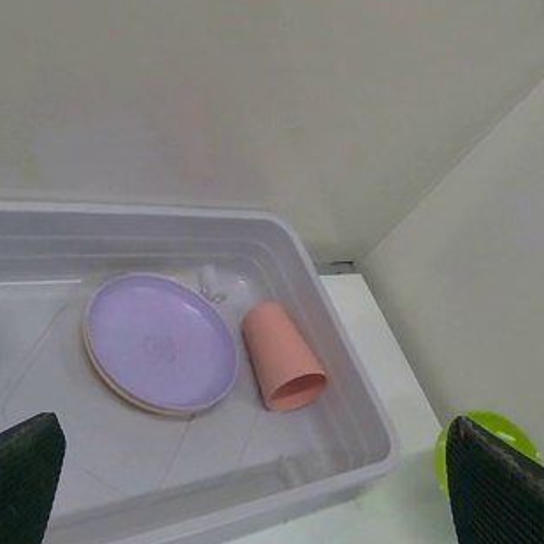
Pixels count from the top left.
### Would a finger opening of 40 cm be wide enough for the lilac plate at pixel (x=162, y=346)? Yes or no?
Yes.

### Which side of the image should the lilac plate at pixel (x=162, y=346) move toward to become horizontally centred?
Right.

